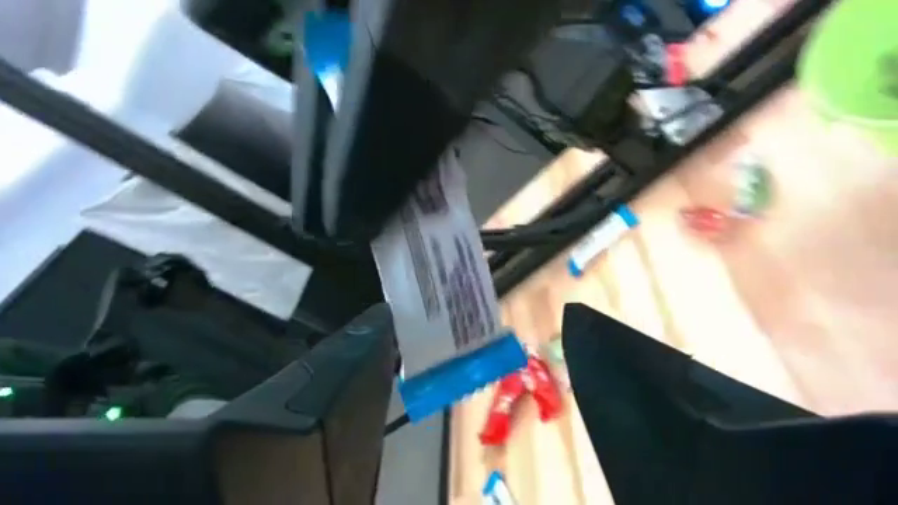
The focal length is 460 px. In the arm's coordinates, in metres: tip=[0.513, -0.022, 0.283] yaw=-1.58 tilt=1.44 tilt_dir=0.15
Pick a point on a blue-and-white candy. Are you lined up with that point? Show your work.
Blue-and-white candy: at (448, 274)
Going straight down, the gripper lands at: (491, 327)
Offset right in the image ≈ 0.003 m
Offset up in the image ≈ 0.005 m
Image right, in the arm's axes = (cos(yaw), sin(yaw)) = (cos(-1.58), sin(-1.58)) = (-0.009, -1.000)
Image up, in the arm's axes = (-sin(yaw), cos(yaw)) = (1.000, -0.009)
Move = offset right × image right + offset up × image up = 0.003 × (-0.009, -1.000) + 0.005 × (1.000, -0.009) = (0.005, -0.003) m
Goal = tip + move = (0.513, -0.022) + (0.005, -0.003) = (0.518, -0.025) m
Length of the move = √(0.005² + (-0.003)²) = 0.006 m
Lined up (within 0.02 m)? 0.006 < 0.02, so yes
